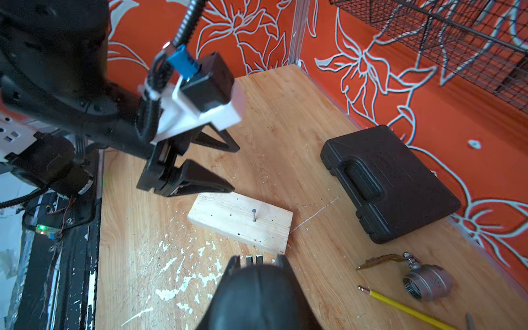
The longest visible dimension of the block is 0.204 m.
